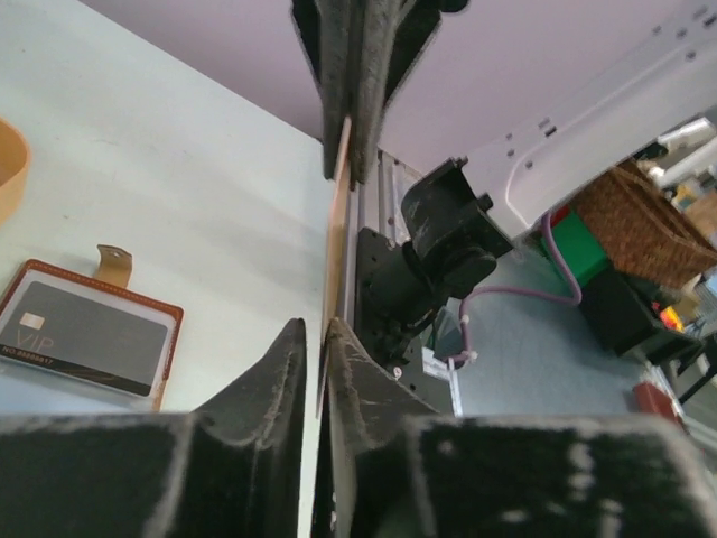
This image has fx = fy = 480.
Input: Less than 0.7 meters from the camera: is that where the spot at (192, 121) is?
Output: Yes.
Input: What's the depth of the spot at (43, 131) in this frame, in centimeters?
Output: 36.5
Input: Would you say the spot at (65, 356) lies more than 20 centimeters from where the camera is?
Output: Yes.
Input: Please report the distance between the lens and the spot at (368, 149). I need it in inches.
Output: 4.8
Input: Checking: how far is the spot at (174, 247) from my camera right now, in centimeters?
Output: 37.0
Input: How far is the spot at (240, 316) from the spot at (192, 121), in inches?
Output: 9.5
